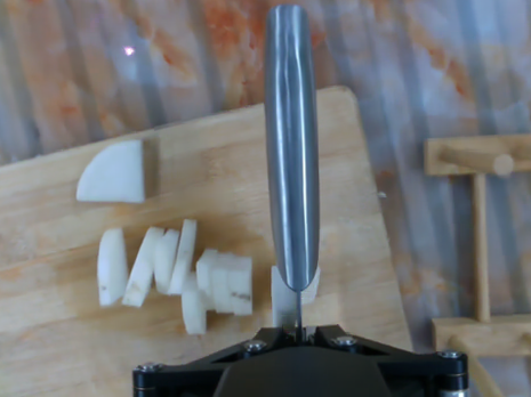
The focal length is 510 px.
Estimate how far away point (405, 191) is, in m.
0.327
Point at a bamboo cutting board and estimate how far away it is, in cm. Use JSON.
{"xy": [30, 341], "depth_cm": 32.3}
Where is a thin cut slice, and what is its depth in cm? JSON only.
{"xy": [142, 273], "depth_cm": 28.3}
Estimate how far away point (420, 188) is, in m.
0.326
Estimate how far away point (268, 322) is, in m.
0.319
